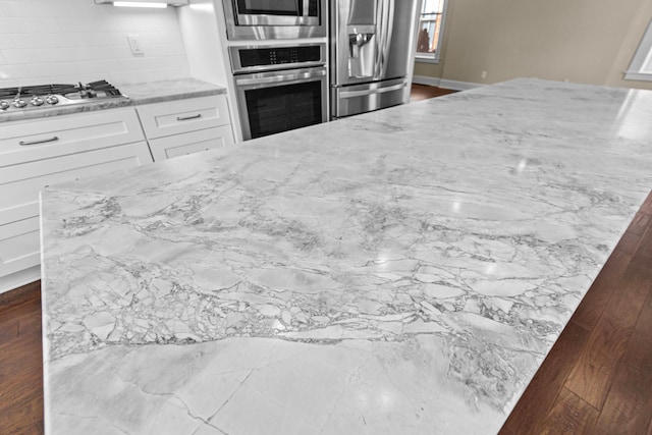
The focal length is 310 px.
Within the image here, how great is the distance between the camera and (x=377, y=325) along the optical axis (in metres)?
0.37

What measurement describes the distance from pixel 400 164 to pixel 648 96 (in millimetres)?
1543

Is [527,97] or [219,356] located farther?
[527,97]

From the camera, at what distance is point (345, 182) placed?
708 millimetres

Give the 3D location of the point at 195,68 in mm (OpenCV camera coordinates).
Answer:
(-928, -1055, 2182)

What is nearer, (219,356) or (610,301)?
(219,356)

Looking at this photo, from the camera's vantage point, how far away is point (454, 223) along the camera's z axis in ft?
1.84

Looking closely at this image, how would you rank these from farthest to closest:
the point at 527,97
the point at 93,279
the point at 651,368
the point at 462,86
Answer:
the point at 462,86, the point at 527,97, the point at 651,368, the point at 93,279

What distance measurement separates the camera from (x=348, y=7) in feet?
6.91

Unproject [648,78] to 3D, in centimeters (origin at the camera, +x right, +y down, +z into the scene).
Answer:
(386, -166, 369)

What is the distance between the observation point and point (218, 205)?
2.08ft

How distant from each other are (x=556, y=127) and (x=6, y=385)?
2277mm

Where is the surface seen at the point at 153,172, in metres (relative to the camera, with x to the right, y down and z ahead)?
(-0.43, -0.11, 0.77)

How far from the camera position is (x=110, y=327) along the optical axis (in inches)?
14.8

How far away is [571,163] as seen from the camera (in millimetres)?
795

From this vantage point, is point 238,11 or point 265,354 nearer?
point 265,354

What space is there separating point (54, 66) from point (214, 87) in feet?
3.02

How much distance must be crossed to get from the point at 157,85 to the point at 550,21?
17.0 feet

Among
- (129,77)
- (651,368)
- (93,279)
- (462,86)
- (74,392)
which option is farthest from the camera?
(462,86)

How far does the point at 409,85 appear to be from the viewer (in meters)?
2.89

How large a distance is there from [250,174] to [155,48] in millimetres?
1961

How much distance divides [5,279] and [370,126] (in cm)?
203

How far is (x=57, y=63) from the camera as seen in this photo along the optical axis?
5.99 ft
